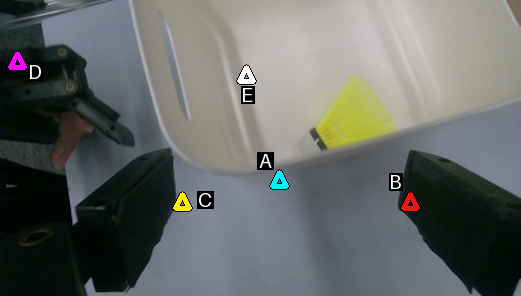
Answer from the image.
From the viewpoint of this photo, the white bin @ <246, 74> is 11.3 inches away.
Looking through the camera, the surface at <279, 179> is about 10.6 inches away.
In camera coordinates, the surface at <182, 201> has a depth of 10.6 inches.
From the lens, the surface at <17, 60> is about 6.4 inches away.
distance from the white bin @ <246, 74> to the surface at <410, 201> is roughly 9.1 inches
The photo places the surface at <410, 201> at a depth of 3.4 inches.
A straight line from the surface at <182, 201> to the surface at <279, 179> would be 3.9 inches long.
